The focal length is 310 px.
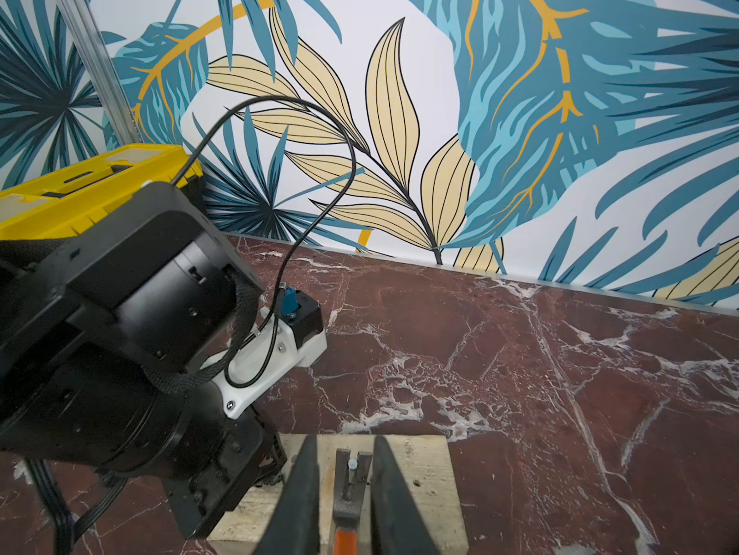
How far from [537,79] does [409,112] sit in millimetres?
168

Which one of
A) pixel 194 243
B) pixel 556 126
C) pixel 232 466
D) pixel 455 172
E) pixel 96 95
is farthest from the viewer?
pixel 96 95

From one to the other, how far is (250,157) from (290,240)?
0.177m

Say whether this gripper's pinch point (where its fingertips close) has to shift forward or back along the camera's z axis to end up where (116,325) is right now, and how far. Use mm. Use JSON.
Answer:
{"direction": "forward", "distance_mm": 24}

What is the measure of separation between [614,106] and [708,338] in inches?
11.98

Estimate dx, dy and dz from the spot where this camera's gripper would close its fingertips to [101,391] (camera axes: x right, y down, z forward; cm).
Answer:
(-11.2, -0.2, 3.4)

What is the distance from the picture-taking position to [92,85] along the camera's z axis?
0.559 meters

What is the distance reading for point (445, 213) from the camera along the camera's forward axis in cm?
55.4

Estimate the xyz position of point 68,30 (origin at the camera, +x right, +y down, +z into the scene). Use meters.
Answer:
(-0.546, -0.416, 0.511)

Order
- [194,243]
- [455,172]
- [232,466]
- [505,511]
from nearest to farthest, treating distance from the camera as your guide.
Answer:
1. [194,243]
2. [232,466]
3. [505,511]
4. [455,172]

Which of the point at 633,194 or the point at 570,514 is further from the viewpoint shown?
the point at 633,194

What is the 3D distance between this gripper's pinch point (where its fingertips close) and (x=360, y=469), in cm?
1.3

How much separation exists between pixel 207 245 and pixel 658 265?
628 mm

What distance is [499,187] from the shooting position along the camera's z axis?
50.8 centimetres

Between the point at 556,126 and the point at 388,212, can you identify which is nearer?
the point at 556,126

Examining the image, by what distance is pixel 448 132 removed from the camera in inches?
19.06

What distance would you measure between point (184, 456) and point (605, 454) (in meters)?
0.381

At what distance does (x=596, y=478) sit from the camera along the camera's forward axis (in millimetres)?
315

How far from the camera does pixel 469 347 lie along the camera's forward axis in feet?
1.420

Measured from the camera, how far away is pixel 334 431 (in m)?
0.342

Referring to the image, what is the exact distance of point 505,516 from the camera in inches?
11.40

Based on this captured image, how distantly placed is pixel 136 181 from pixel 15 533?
0.427m

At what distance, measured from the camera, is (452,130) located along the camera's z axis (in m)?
0.481

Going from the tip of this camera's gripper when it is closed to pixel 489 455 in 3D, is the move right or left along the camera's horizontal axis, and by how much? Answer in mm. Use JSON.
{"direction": "right", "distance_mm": 127}

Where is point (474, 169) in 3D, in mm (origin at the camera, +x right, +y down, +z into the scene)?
(161, -158, 503)

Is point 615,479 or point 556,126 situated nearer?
point 615,479

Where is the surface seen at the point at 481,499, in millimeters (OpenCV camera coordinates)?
(101, 190, 299)
